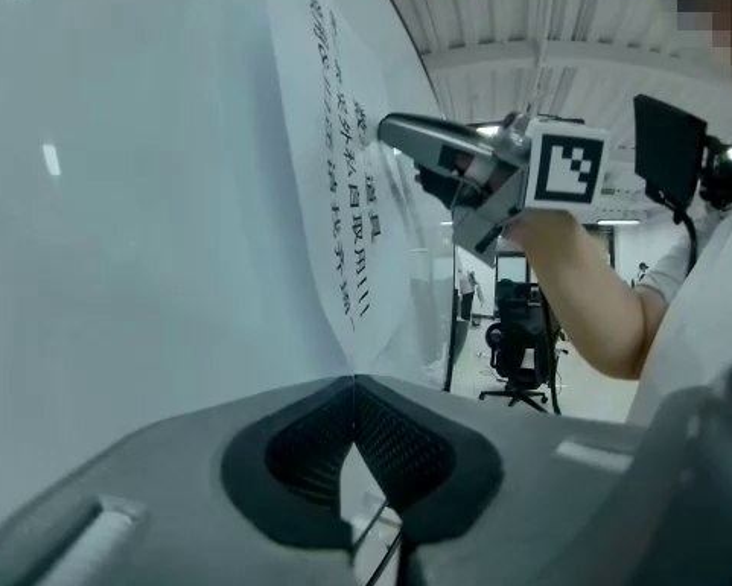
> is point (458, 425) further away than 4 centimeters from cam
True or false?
True.
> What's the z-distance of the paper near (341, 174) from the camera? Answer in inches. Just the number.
5.7
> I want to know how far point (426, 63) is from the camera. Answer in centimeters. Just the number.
123.5
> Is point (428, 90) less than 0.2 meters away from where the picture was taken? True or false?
False.
